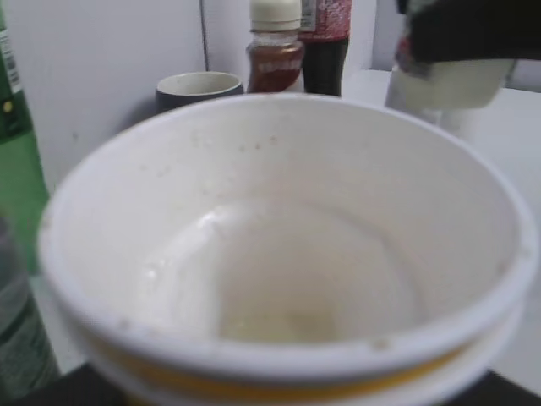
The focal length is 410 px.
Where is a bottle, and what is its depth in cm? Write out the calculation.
Pixel: (276, 50)
Edges: (248, 46), (303, 46)
Size in the image = 303 - 248 = 55 px
Physical size ≈ 3.3 cm
Depth = focal length × physical size / size in the image = 410 × 3.3 / 55 = 24.6 cm
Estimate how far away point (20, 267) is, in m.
0.148
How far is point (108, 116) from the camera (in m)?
0.394
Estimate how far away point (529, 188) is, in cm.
35.2
